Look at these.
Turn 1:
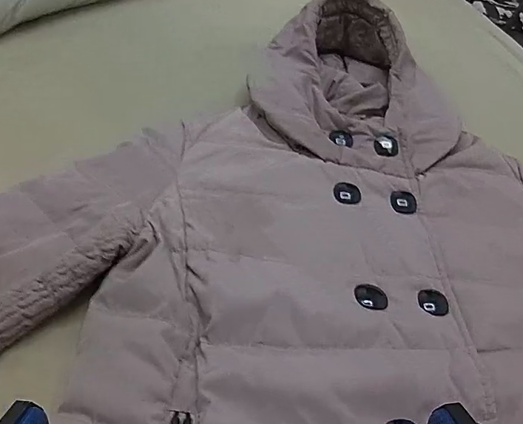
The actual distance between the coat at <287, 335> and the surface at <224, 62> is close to 46.3 centimeters.
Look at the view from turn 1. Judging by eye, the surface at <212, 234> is 34.3 centimeters from the camera.
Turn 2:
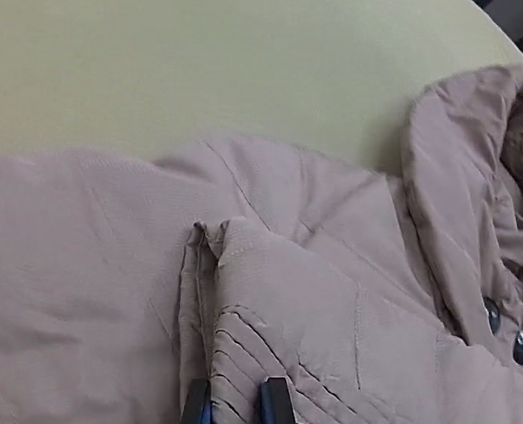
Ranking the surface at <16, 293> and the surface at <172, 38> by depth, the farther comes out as the surface at <172, 38>.
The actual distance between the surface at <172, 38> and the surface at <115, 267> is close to 18.7 centimeters.
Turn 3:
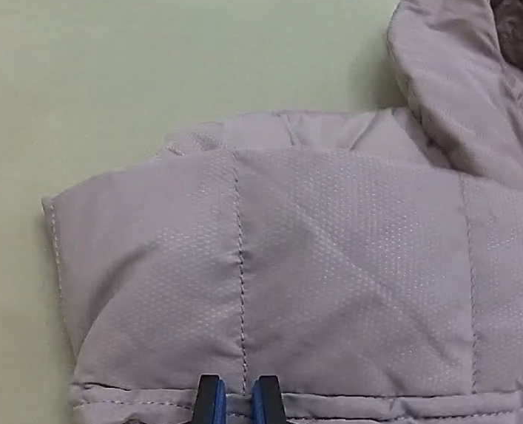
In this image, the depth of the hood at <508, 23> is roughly 36.9 centimeters.
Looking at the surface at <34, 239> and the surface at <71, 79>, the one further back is the surface at <71, 79>.
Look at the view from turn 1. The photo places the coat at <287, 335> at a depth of 28.5 centimeters.
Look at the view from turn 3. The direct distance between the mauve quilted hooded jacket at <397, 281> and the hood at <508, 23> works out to 37.2 centimeters.
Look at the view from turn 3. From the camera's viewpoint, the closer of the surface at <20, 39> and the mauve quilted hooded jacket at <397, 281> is the mauve quilted hooded jacket at <397, 281>.
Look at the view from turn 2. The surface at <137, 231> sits 16.9 centimeters from the camera.
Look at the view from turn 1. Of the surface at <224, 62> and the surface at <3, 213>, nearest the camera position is the surface at <3, 213>.
